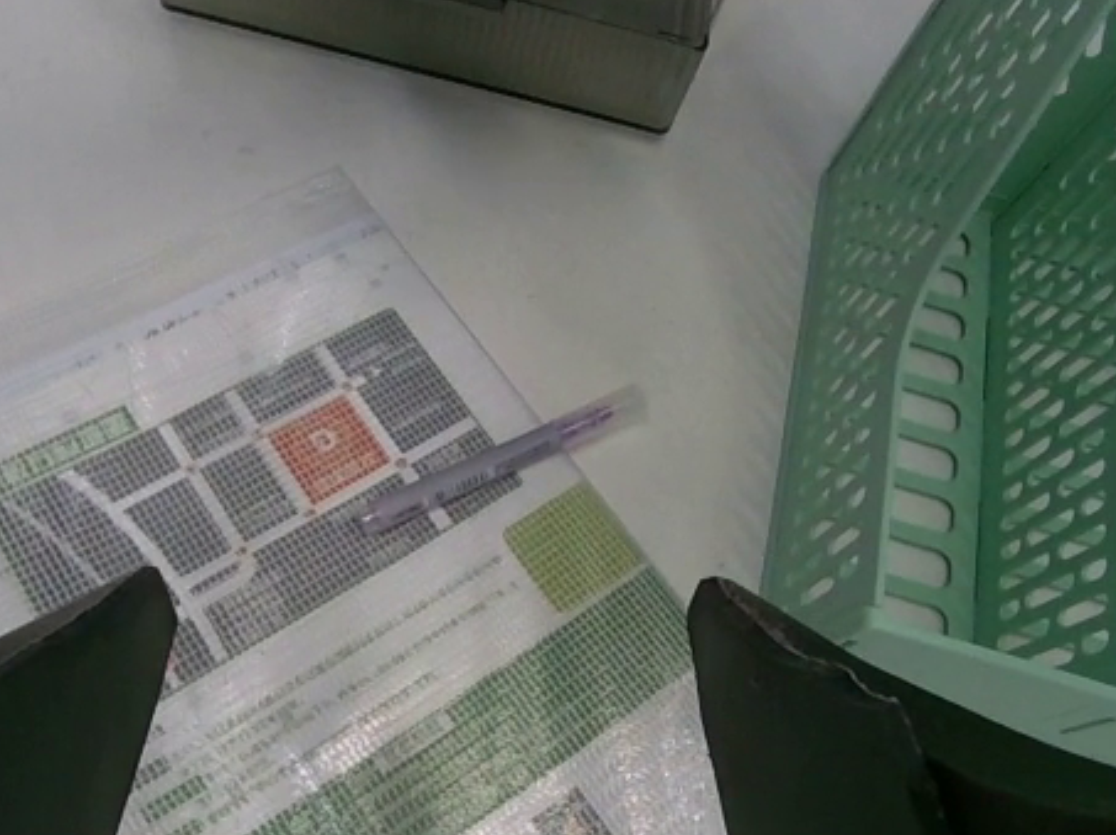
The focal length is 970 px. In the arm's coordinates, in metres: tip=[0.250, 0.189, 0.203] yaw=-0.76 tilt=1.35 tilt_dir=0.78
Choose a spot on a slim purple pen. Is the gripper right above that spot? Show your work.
Slim purple pen: pixel (496, 461)
Going straight down, the gripper lands at: (363, 792)
Offset right in the image ≈ 0.042 m
Offset up in the image ≈ 0.117 m
Image right, in the arm's axes = (cos(yaw), sin(yaw)) = (cos(-0.76), sin(-0.76)) = (0.725, -0.689)
Image up, in the arm's axes = (-sin(yaw), cos(yaw)) = (0.689, 0.725)
Move = offset right * image right + offset up * image up = 0.042 * (0.725, -0.689) + 0.117 * (0.689, 0.725) = (0.111, 0.056) m
Goal = tip + move = (0.250, 0.189) + (0.111, 0.056) = (0.361, 0.245) m
Length of the move = sqrt(0.111^2 + 0.056^2) = 0.124 m
Lined up (within 0.02 m)? 0.124 >= 0.02, so no
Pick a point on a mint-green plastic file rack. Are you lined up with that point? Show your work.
Mint-green plastic file rack: pixel (1060, 378)
Going straight down, the gripper lands at: (363, 792)
Offset right in the image ≈ 0.246 m
Offset up in the image ≈ 0.146 m
Image right, in the arm's axes = (cos(yaw), sin(yaw)) = (cos(-0.76), sin(-0.76)) = (0.725, -0.689)
Image up, in the arm's axes = (-sin(yaw), cos(yaw)) = (0.689, 0.725)
Move = offset right * image right + offset up * image up = 0.246 * (0.725, -0.689) + 0.146 * (0.689, 0.725) = (0.279, -0.064) m
Goal = tip + move = (0.250, 0.189) + (0.279, -0.064) = (0.529, 0.125) m
Length of the move = sqrt(0.279^2 + (-0.064)^2) = 0.286 m
Lined up (within 0.02 m)? 0.286 >= 0.02, so no
